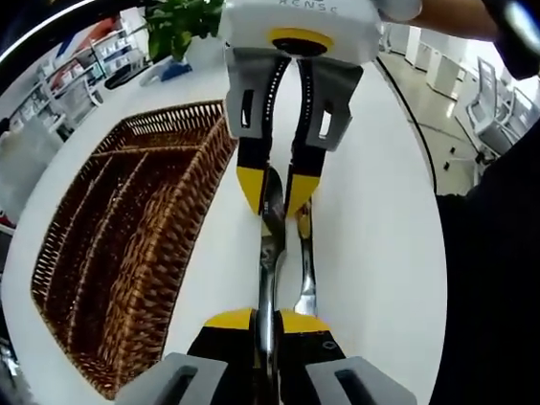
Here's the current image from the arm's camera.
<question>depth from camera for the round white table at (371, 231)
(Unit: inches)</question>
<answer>6.7 in</answer>
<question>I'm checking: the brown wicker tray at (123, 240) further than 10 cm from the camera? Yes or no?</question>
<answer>Yes</answer>
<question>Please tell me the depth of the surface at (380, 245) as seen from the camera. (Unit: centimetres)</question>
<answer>16.1 cm</answer>
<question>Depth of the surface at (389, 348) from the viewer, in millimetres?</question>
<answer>109 mm</answer>
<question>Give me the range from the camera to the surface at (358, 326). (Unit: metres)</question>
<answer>0.125 m</answer>
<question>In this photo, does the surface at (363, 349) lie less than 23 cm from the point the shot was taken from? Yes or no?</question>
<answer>Yes</answer>
